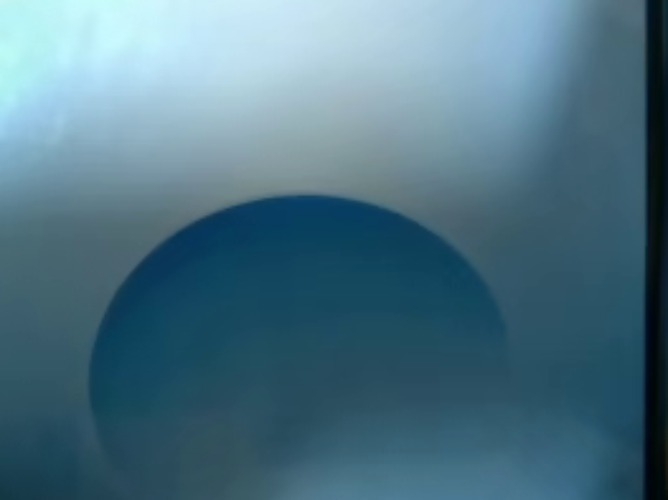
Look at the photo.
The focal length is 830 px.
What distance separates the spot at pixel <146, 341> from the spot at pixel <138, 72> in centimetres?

2.8 centimeters

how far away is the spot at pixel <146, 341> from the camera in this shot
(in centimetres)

8.7 centimeters

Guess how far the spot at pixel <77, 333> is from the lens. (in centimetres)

8.6 centimeters

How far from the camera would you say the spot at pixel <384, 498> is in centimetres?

9.6 centimeters

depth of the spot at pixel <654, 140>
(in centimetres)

8.4 centimeters

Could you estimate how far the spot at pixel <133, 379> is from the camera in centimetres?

8.9 centimeters

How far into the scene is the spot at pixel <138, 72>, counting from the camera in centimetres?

7.7 centimeters

